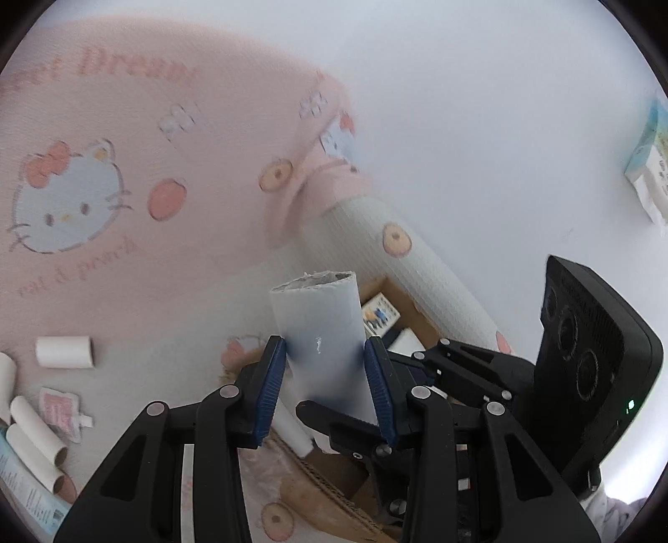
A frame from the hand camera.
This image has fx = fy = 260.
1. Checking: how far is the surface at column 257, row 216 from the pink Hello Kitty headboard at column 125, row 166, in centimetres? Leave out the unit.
27.0
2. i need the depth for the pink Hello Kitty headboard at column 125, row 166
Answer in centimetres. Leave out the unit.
23.1
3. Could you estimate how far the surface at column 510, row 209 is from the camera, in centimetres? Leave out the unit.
40.6
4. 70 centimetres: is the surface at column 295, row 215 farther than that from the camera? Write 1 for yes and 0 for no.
0
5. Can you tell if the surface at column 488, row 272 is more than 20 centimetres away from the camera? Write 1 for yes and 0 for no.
1
